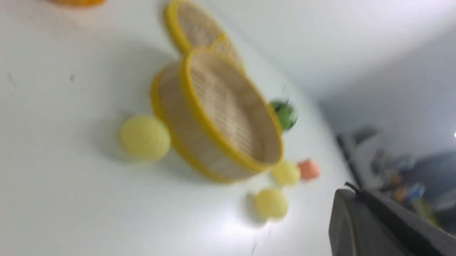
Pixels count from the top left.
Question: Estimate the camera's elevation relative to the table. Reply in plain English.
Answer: It's 9.7 in up.

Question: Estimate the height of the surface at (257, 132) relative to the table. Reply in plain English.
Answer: Its height is 1.8 in.

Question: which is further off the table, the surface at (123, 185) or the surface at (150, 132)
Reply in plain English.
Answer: The surface at (150, 132) is higher.

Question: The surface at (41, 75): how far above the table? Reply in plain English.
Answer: It's 0.0 in up.

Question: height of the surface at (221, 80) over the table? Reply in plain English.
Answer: It's 1.9 in up.

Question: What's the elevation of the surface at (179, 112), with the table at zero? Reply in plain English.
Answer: It's 1.5 in up.

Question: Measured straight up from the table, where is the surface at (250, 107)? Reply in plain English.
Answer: It's 2.3 in up.

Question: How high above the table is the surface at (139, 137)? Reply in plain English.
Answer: It's 1.2 in up.

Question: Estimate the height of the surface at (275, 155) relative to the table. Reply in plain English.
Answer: Its height is 2.4 in.

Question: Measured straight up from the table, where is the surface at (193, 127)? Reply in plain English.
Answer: It's 2.0 in up.

